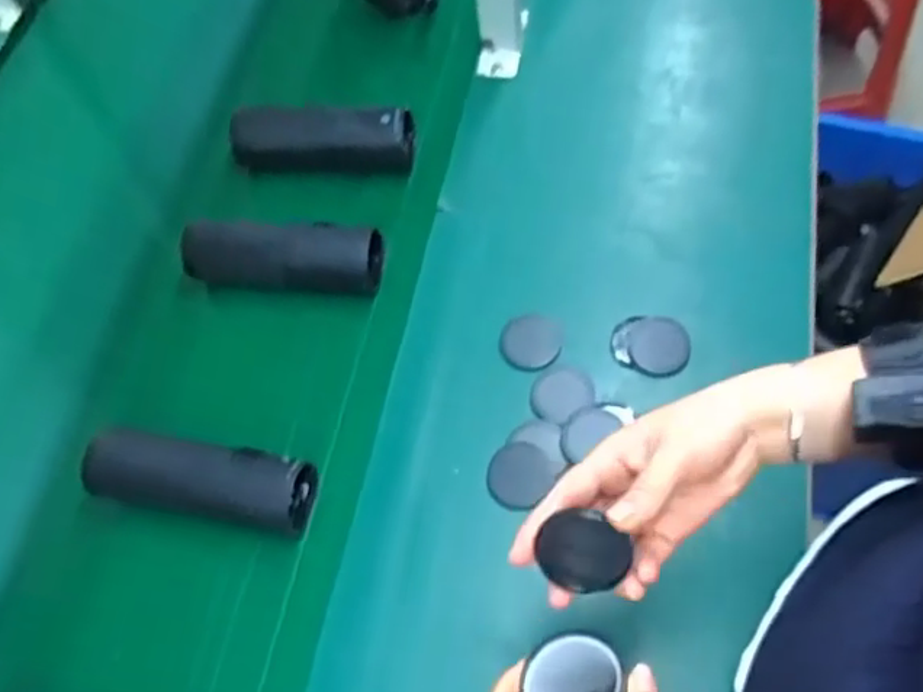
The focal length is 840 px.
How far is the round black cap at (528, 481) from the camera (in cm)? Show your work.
Endpoints: (540, 447), (497, 504)
Physical span: about 5.5 cm
Span in pixels = sqrt((540 - 497)^2 + (504 - 447)^2) = 71 px
Depth = focal length * physical span / span in pixels = 840 * 5.5 / 71 = 65.1 cm
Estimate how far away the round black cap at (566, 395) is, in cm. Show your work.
Endpoints: (530, 395), (595, 395)
Physical span: about 5.2 cm
Span in pixels = 595 - 530 = 65 px
Depth = focal length * physical span / span in pixels = 840 * 5.2 / 65 = 67.2 cm
